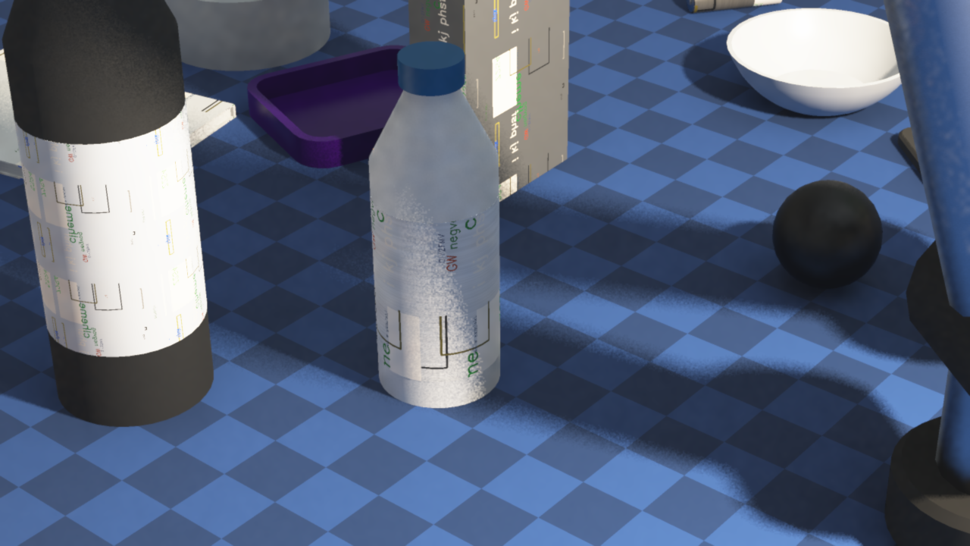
Seen from the camera, the bowl near (816, 59) lies at a depth of 120.4 centimeters.
The distance of the bowl near (816, 59) from the bottle near (436, 237) is about 44.9 centimeters.
Out of the tray near (328, 106) and the bottle near (436, 237), the one further from the camera is the tray.
Given the surface at (505, 250) and the surface at (476, 133), the farther one from the lens is the surface at (505, 250).
The surface at (652, 221) is at a depth of 104.3 centimeters.
The distance between the lens and the ball near (827, 234) is 94.4 centimeters.
